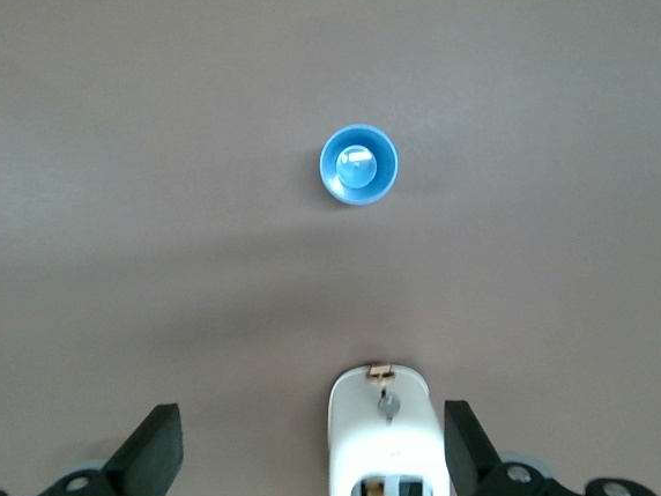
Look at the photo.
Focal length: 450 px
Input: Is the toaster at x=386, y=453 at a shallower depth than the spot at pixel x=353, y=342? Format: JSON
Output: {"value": true}
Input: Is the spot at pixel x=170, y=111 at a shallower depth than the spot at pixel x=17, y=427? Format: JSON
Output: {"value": true}
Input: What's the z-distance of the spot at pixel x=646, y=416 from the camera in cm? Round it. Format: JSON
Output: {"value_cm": 61}
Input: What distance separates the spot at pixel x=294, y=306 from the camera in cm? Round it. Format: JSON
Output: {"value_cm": 61}
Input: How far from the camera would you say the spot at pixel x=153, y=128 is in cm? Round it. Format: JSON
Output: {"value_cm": 58}
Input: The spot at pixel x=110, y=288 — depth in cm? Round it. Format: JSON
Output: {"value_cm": 61}
